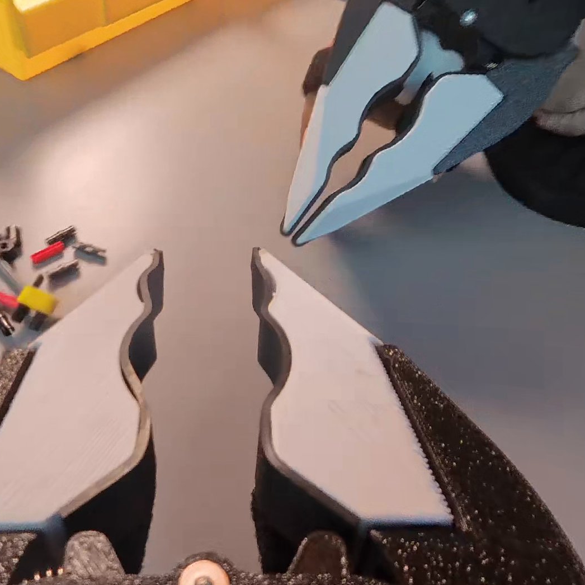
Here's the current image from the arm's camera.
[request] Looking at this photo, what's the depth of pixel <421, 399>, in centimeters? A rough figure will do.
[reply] Maybe 9cm.
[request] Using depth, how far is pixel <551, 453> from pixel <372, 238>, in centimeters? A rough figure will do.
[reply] Roughly 13cm.
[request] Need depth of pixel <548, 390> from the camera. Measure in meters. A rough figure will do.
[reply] I'd say 0.25m.
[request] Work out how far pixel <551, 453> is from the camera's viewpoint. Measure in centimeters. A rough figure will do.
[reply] I'd estimate 23cm.
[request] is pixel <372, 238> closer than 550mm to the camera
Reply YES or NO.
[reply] YES
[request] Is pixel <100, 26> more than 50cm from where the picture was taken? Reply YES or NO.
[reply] NO
